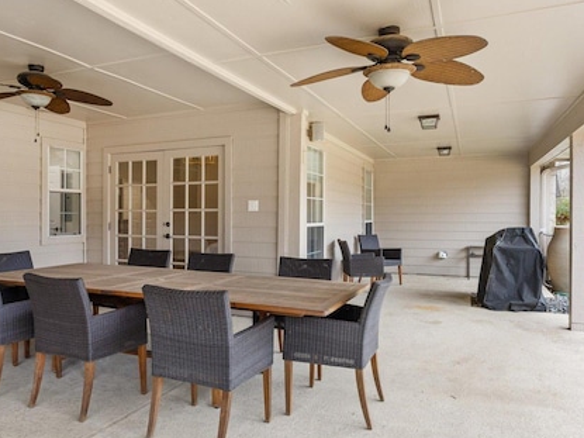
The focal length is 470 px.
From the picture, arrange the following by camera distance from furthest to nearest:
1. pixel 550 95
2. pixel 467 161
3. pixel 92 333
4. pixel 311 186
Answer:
1. pixel 467 161
2. pixel 311 186
3. pixel 550 95
4. pixel 92 333

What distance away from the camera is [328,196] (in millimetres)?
6769

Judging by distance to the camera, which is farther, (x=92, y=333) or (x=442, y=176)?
(x=442, y=176)

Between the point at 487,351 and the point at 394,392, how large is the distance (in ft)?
4.92

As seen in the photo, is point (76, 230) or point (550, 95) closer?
point (550, 95)

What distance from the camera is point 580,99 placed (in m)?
4.95

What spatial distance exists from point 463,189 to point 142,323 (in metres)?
7.82

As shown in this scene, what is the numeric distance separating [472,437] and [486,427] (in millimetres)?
180

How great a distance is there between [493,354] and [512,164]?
5919 millimetres

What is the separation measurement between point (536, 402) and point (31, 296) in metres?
3.23

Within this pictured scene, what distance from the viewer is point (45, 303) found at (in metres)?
2.62

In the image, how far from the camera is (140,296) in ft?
9.25

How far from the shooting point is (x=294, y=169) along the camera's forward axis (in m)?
5.24

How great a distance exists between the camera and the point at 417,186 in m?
9.73

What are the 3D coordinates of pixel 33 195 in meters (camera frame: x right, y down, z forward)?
(-3.14, -0.29, 5.36)

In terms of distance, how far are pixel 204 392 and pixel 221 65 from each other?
2.50 metres

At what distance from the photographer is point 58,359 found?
3.21 m

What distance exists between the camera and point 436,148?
842cm

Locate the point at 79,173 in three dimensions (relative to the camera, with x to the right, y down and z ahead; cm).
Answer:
(-291, -62, 611)

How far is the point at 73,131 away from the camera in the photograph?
19.5ft

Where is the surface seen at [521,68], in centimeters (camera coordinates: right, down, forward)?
(183, -122, 405)

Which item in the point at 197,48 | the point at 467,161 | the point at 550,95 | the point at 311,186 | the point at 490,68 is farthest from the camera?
the point at 467,161

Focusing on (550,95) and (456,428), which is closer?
(456,428)
